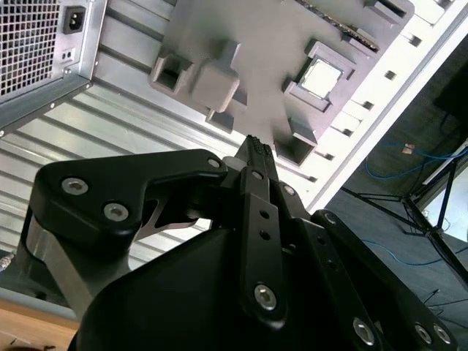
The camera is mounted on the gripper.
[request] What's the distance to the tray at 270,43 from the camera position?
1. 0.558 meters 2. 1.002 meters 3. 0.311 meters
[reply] 3.
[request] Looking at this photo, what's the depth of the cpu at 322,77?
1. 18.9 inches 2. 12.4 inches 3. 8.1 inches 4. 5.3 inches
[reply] 2.
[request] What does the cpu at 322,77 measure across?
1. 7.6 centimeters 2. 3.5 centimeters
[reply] 2.
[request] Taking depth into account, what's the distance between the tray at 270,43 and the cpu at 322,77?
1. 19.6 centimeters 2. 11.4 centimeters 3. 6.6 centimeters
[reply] 3.
